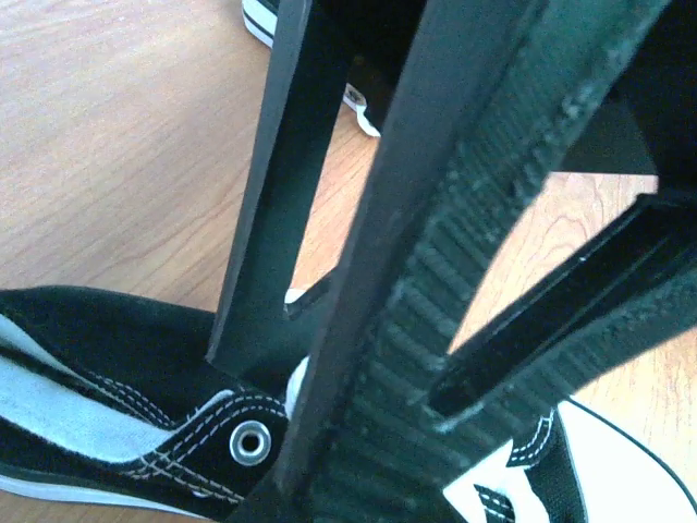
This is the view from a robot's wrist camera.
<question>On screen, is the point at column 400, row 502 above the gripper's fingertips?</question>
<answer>No</answer>
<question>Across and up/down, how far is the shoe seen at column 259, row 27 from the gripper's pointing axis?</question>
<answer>Left: 0.066 m / up: 0.099 m</answer>
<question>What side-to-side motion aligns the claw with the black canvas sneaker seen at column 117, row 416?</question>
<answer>Left: 0.064 m</answer>
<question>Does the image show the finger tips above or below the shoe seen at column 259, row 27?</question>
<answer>Below</answer>
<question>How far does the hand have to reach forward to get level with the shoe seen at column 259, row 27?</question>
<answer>0.287 m</answer>
